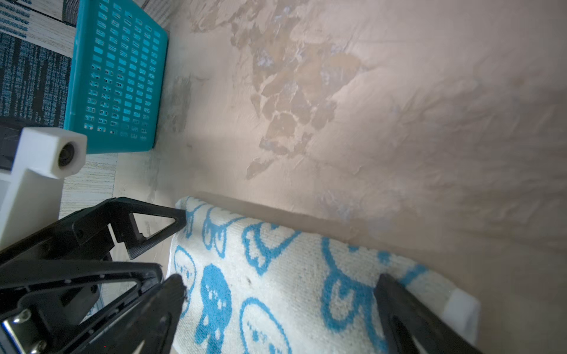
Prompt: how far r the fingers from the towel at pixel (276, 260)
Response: 3.7 cm.

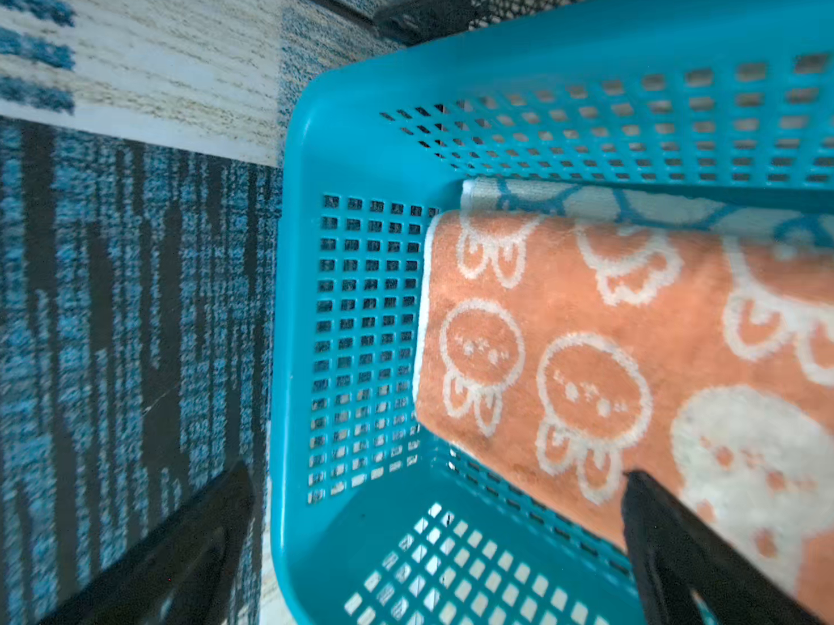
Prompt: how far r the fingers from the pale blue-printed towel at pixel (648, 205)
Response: 14.2 cm.

